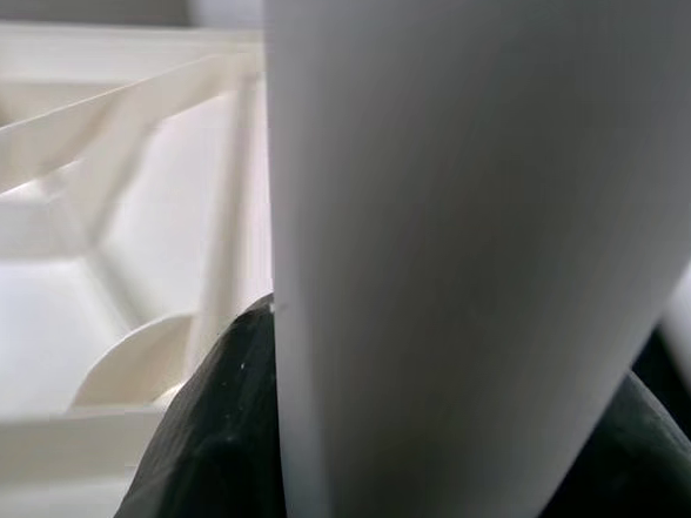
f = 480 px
estimated depth of the point at [406, 14] ... 1.8 in
estimated depth of the point at [213, 361] ... 2.6 in
estimated depth of the point at [380, 233] ... 2.2 in
estimated depth of the point at [226, 354] ... 2.6 in
estimated depth of the point at [301, 455] ... 2.4 in
estimated depth of the point at [524, 255] ... 2.1 in
